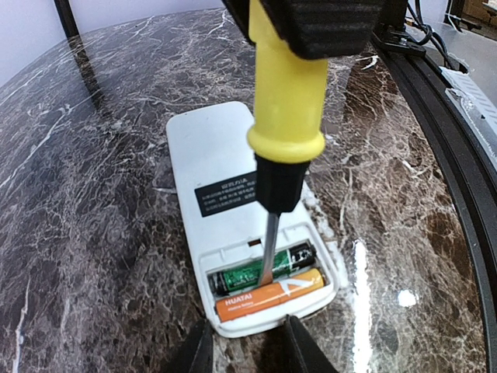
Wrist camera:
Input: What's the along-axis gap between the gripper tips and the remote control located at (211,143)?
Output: 7.5 cm from the fingertips.
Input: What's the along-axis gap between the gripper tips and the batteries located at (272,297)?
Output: 0.6 cm from the fingertips.
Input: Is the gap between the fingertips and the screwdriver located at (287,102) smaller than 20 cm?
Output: yes
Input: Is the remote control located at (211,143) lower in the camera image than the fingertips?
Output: No.
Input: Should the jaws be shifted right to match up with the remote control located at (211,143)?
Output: no
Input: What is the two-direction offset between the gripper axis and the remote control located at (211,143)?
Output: Move 1.9 cm to the left and 5.2 cm up.
